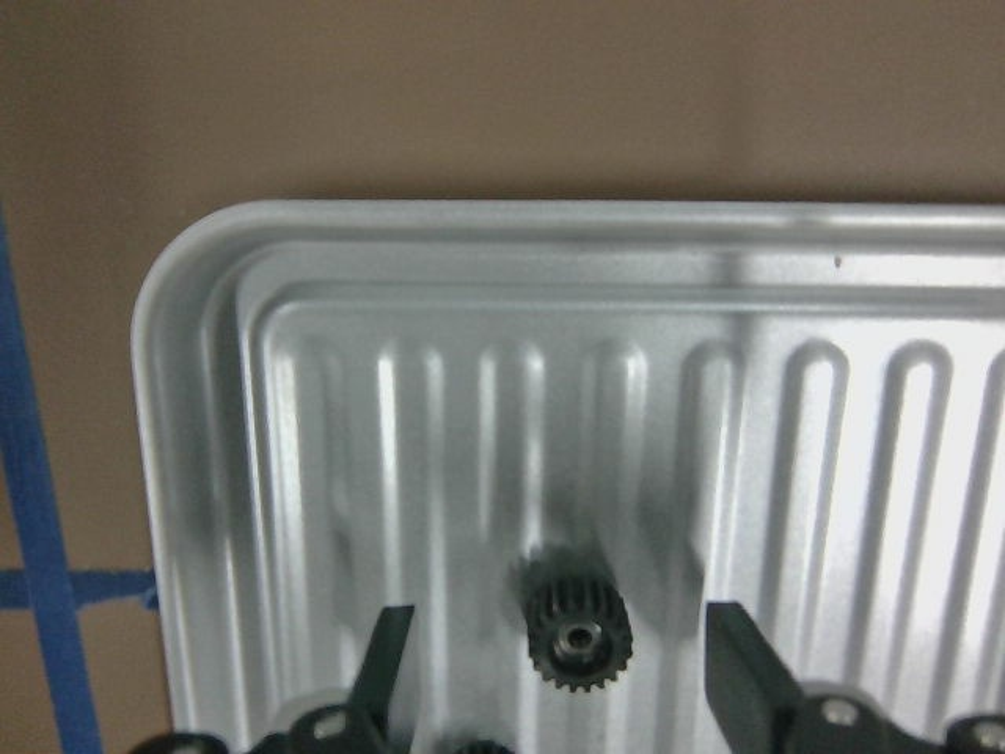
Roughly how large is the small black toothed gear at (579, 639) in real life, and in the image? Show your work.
Actual span ~ 2.3 cm
Edge pixels: (572, 575), (586, 690)
Apparent span = sqrt((586 - 572)**2 + (690 - 575)**2) = 116 px
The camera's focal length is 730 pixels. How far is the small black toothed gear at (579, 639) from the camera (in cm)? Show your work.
Depth = focal length * actual span / apparent span = 730 * 2.3 / 116 = 14.5 cm
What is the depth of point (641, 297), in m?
0.141
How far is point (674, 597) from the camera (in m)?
0.157
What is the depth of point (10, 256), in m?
0.142
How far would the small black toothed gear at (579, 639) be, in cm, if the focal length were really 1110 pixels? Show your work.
Depth = focal length * actual span / apparent span = 1110 * 2.3 / 116 = 22.0 cm
